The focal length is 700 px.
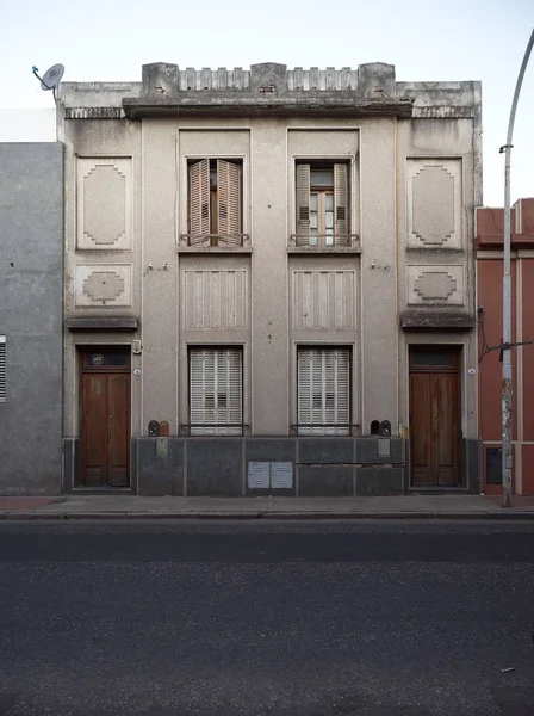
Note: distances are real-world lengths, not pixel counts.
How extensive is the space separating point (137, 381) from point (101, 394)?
39.1 inches

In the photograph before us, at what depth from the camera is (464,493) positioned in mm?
15289

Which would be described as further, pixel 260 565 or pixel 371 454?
pixel 371 454

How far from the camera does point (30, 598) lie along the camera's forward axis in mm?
7078

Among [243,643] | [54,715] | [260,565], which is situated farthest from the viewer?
[260,565]

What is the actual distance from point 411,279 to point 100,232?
698 centimetres

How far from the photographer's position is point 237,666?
5258 millimetres

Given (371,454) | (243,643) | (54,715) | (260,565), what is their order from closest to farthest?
(54,715) → (243,643) → (260,565) → (371,454)

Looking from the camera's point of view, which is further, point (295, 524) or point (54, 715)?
point (295, 524)

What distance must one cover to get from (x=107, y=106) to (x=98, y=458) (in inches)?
310

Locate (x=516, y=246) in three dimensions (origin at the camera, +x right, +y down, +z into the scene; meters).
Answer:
(5.49, -2.45, 15.34)

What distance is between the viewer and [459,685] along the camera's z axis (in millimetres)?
4914

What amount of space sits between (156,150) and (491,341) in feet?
27.9

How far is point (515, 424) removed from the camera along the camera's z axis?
15.3m

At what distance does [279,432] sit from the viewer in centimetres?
1521

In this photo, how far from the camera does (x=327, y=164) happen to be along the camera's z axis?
15805 millimetres

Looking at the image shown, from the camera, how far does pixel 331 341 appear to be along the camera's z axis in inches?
604

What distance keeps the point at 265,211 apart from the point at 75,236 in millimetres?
4239

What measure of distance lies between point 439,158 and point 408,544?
9274mm

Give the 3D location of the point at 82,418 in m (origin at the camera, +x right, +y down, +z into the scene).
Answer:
(-4.12, 1.35, 15.61)

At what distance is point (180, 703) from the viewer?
4652 mm

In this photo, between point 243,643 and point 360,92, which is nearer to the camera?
point 243,643

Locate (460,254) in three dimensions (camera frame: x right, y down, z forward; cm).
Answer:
(430, -229, 1551)
